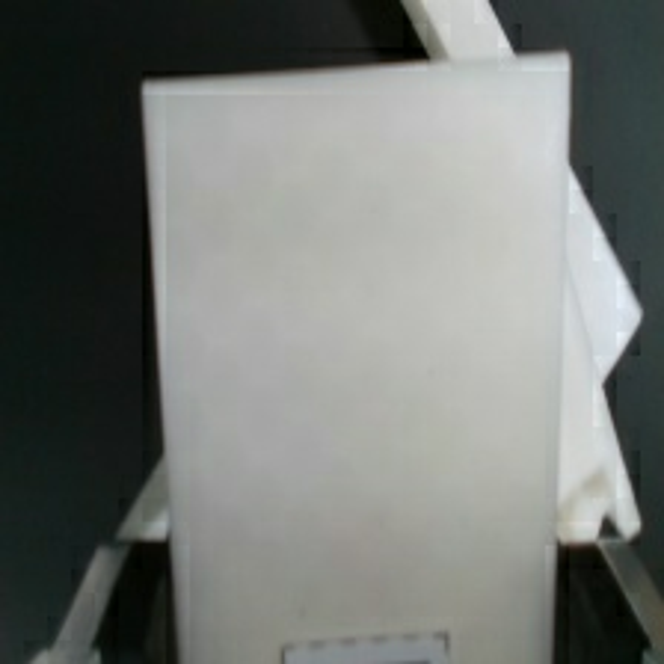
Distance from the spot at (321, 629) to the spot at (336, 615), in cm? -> 0.4cm
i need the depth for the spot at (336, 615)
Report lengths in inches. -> 4.2in
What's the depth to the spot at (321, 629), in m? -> 0.107m
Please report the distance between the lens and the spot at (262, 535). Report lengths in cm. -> 10.4cm
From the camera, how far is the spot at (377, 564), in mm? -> 106mm
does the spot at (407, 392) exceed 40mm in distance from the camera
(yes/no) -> Yes
